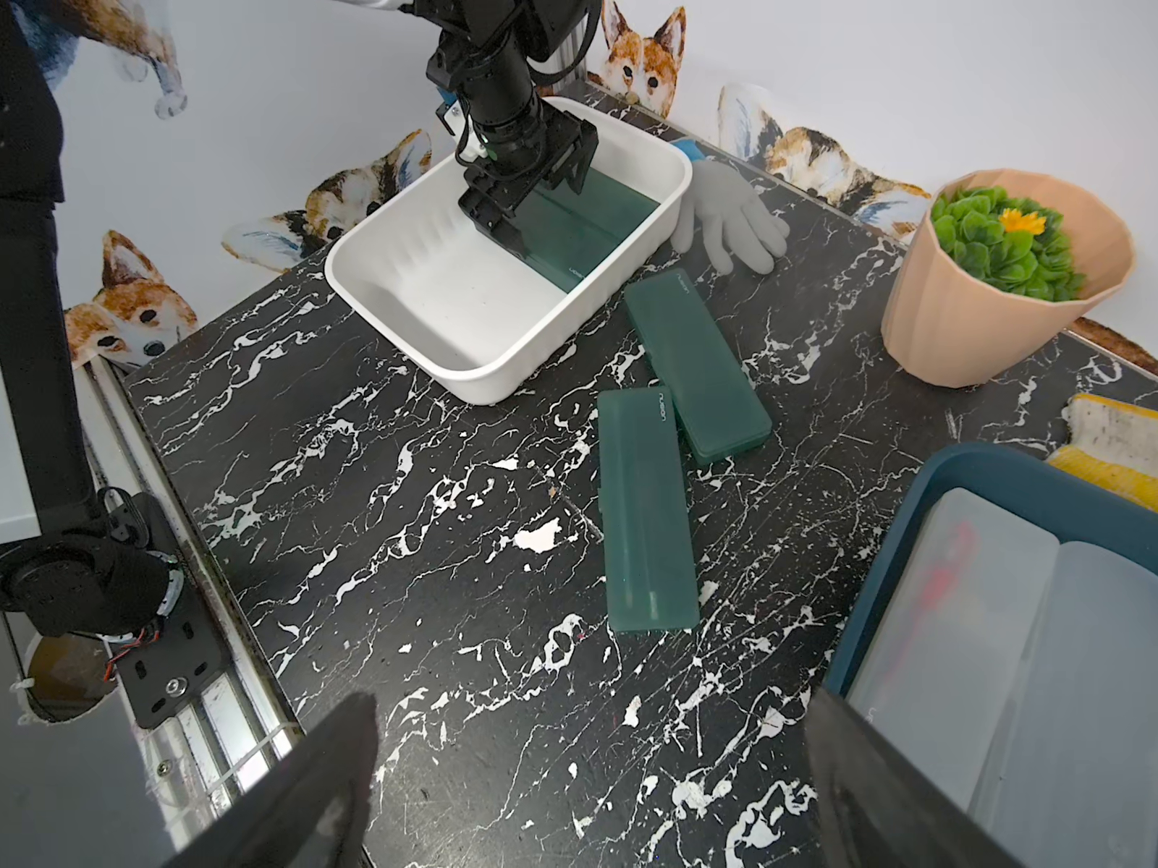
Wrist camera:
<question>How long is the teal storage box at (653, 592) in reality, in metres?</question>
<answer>It's about 0.193 m long.</answer>
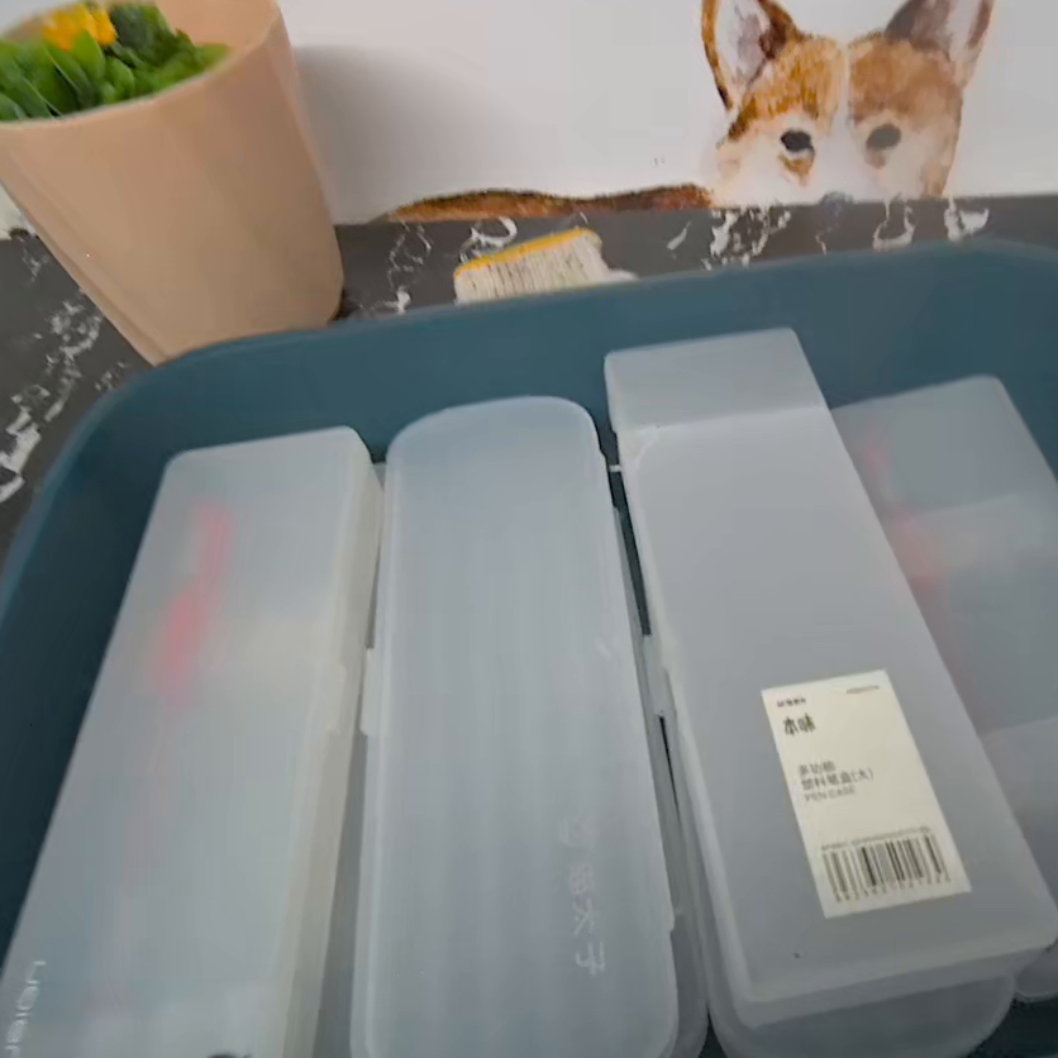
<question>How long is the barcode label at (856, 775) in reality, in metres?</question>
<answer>It's about 0.053 m long.</answer>
